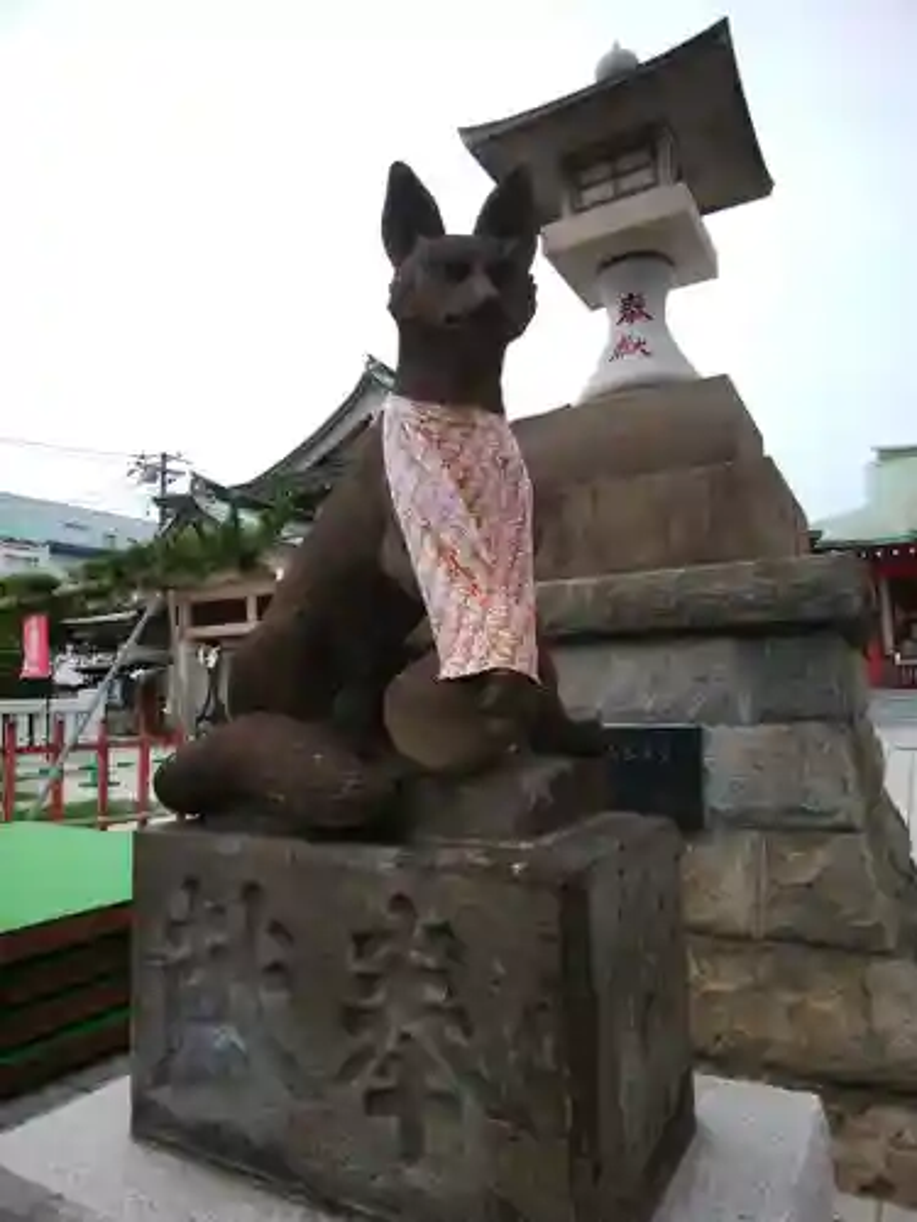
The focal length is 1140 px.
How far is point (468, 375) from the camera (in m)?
2.481
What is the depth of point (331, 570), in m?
2.607
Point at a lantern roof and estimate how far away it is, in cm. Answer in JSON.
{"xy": [634, 111], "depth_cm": 451.9}
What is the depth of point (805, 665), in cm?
364.0
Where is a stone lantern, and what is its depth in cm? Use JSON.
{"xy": [637, 189], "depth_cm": 456.0}
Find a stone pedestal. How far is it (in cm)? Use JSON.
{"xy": [656, 482], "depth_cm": 406.1}
